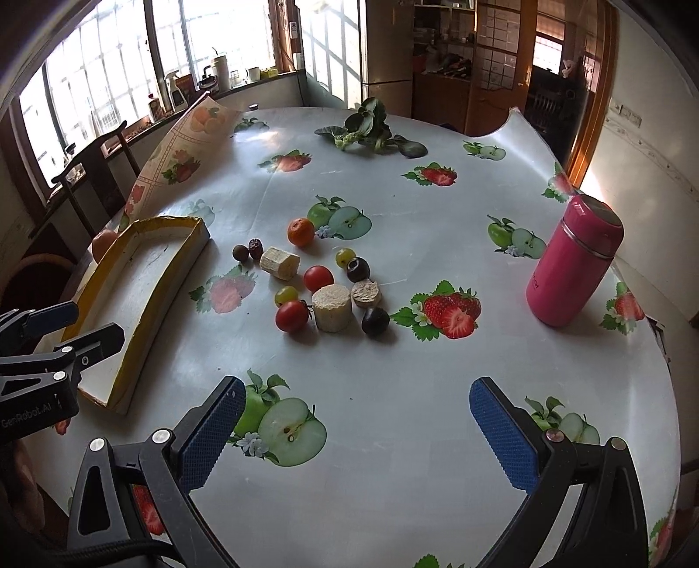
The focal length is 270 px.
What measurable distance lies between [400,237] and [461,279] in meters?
0.096

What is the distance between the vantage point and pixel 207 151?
1.496 feet

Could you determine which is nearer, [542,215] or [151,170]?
[542,215]

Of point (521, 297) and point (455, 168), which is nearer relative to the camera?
point (521, 297)

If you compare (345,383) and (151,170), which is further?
(151,170)

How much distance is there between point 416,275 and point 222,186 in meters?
0.370

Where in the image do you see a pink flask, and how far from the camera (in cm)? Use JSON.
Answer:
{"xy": [572, 271], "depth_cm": 18.3}

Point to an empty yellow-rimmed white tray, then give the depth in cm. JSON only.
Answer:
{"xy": [136, 341], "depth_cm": 22.0}

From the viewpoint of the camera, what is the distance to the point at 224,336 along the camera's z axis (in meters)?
0.261

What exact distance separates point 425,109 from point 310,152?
5.858 feet

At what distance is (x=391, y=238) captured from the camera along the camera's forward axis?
0.332 meters

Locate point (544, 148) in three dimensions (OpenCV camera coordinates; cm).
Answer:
(34.2, -27.8, 34.3)

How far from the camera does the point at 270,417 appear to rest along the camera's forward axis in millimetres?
204

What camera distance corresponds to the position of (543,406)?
0.607 ft

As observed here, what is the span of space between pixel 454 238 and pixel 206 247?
348 mm

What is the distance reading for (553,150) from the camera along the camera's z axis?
6.273 feet

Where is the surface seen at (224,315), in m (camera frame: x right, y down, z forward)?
(-0.150, 0.017, 0.278)

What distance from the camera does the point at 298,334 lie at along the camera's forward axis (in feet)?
0.847

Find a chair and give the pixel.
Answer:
[92,175]

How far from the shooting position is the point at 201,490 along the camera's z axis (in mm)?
157
